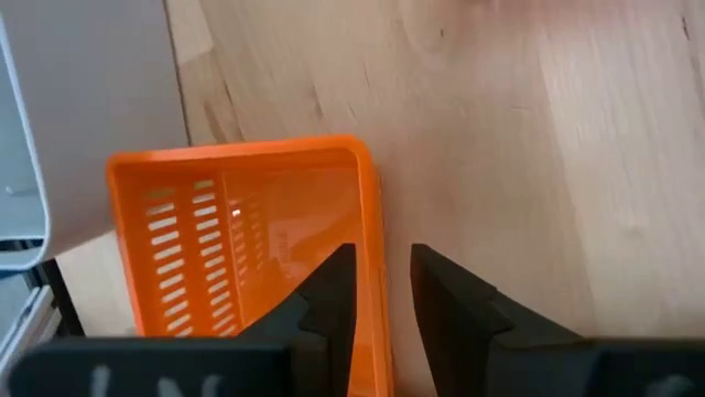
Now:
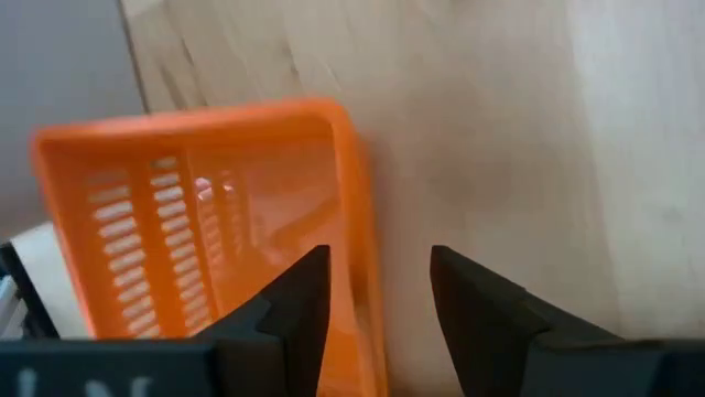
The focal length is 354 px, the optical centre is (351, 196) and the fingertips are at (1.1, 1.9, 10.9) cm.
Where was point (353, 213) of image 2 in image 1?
[371, 221]
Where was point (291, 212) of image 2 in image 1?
[308, 229]
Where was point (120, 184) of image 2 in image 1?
[169, 202]
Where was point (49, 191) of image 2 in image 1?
[117, 204]
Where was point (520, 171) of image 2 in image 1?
[507, 193]
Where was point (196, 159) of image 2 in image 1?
[230, 182]
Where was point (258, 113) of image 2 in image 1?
[289, 144]
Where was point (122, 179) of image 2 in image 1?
[171, 197]
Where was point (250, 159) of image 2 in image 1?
[275, 183]
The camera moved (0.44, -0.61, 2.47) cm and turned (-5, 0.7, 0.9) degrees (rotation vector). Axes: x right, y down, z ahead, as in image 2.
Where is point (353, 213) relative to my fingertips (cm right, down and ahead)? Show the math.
Match in image 1: (371, 221)
Lens distortion: small
With the camera's turn undone = (371, 221) rotated by (5, -0.7, -0.9) degrees = (367, 190)
Shift in y = 190 − 213 = -23 px
Pixels from centre = 190 − 196 = -6 px
Depth = (focal length × move down − pixels from centre × move ahead) ÷ shift = (354 × (-0.61) − (-6) × 2.47) ÷ (-23) = (-215.94 − (-14.82)) ÷ (-23) = -201.12 ÷ (-23) = 8.7 cm
Right of the camera = (x − centre x) × depth ÷ focal length = (353 − 351) × 8.7 ÷ 354 = 0.0 cm
Down from the camera = (y − centre y) × depth ÷ focal length = (213 − 196) × 8.7 ÷ 354 = 0.4 cm
Offset = (right, down, depth) − fingertips = (0.0, 0.4, 8.7) − (1.1, 1.9, 10.9) = (-1.1, -1.5, -2.2) cm
Would closing now pinch that exact spot? no
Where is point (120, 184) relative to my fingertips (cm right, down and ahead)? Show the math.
Match in image 1: (169, 202)
Lens distortion: small
With the camera's turn undone = (169, 202) rotated by (5, -0.7, -0.9) degrees = (163, 174)
Shift in x = 163 − 120 = 43 px
Pixels from centre = 163 − 351 = -188 px
Depth = (focal length × move right − pixels from centre × move ahead) ÷ shift = (354 × 0.44 − (-188) × 2.47) ÷ 43 = (155.76 − (-464.36)) ÷ 43 = 620.12 ÷ 43 = 14.4 cm
Right of the camera = (x − centre x) × depth ÷ focal length = (120 − 351) × 14.4 ÷ 354 = -9.4 cm
Down from the camera = (y − centre y) × depth ÷ focal length = (184 − 196) × 14.4 ÷ 354 = -0.5 cm
Offset = (right, down, depth) − fingertips = (-9.4, -0.5, 14.4) − (1.1, 1.9, 10.9) = (-10.5, -2.4, 3.5) cm
Would closing now pinch that exact spot? no
